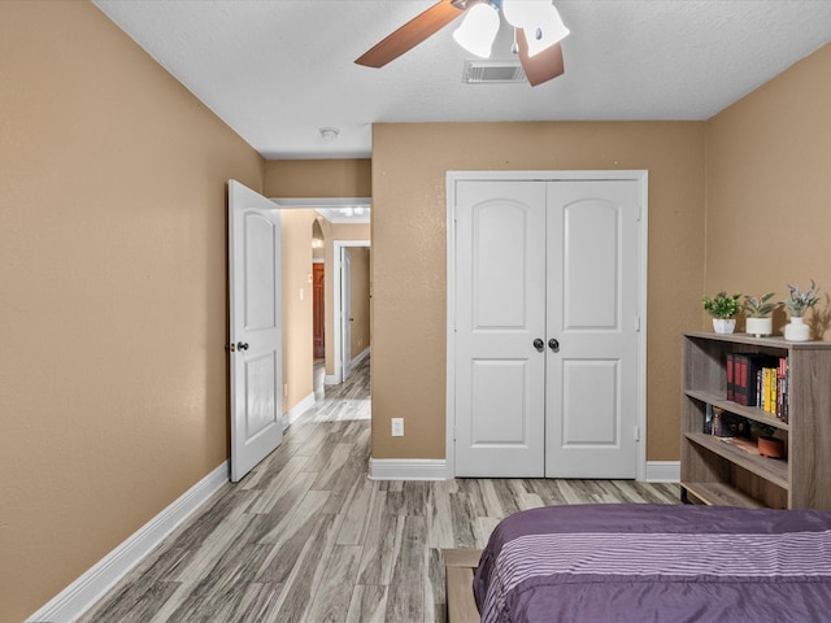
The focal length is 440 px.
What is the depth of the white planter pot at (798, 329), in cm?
203.3
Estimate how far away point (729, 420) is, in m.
2.561
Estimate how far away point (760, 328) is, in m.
2.279
